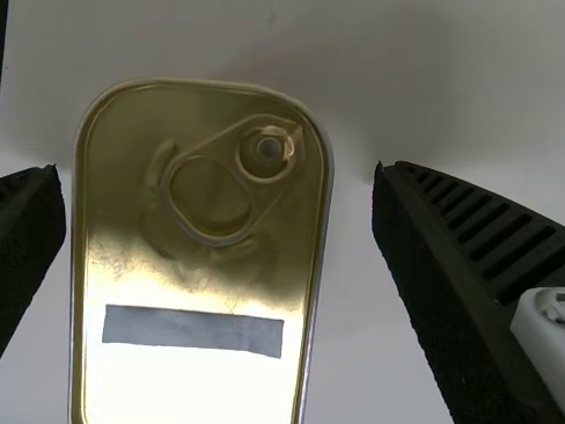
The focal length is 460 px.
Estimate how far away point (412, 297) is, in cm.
9.1
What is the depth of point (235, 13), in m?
0.140
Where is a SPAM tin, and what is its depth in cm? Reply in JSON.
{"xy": [204, 276], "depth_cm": 10.6}
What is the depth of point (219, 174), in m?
0.102
